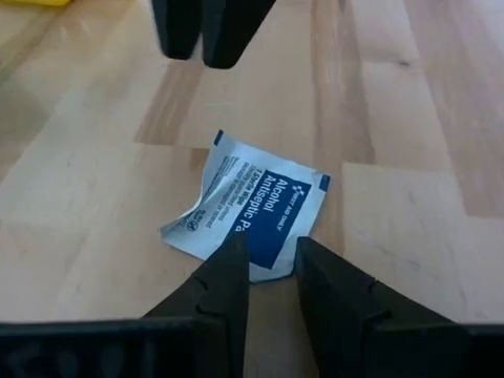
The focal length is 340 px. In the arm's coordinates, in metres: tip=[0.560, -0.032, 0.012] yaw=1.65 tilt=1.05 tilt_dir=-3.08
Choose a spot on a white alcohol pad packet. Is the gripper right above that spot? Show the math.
White alcohol pad packet: pixel (261, 190)
Spot straight below the gripper: (277, 250)
Offset right in the picture ≈ -0.005 m
Offset up in the picture ≈ 0.015 m
Picture right, in the arm's axes = (cos(yaw), sin(yaw)) = (cos(1.65), sin(1.65)) = (-0.079, 0.997)
Picture up, in the arm's axes = (-sin(yaw), cos(yaw)) = (-0.997, -0.079)
Move = offset right · picture right + offset up · picture up = -0.005 · (-0.079, 0.997) + 0.015 · (-0.997, -0.079) = (-0.015, -0.006) m
New position = tip + move = (0.560, -0.032) + (-0.015, -0.006) = (0.545, -0.038) m
Distance to move = √((-0.015)² + (-0.006)²) = 0.016 m
Lined up (within 0.02 m)? 0.016 < 0.02, so yes
